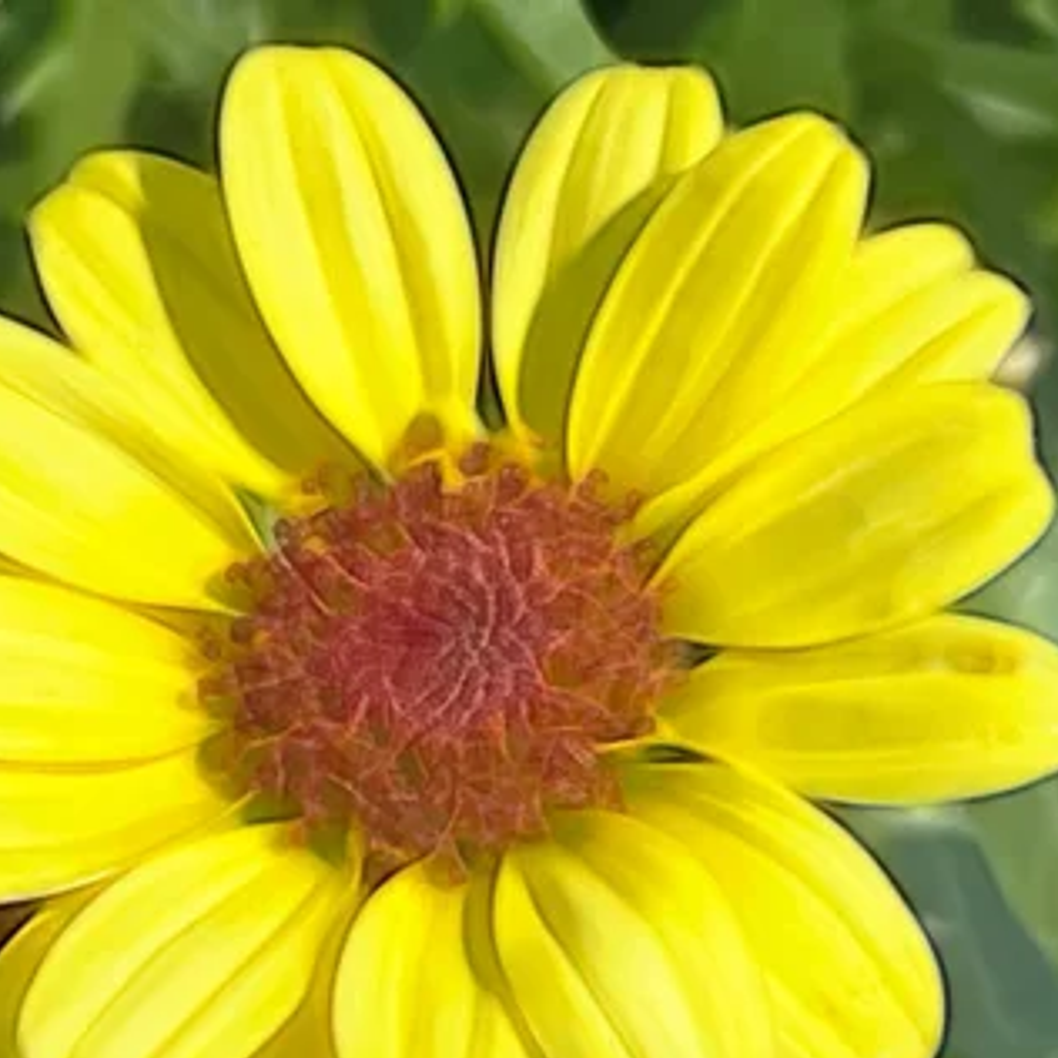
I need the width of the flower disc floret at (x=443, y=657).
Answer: 1.4 centimetres.
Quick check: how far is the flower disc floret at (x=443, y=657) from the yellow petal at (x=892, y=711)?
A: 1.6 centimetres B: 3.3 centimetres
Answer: A
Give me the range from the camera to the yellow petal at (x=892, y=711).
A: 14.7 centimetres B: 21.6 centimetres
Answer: A
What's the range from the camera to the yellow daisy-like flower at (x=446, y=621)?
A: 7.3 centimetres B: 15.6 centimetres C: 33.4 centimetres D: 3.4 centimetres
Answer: B
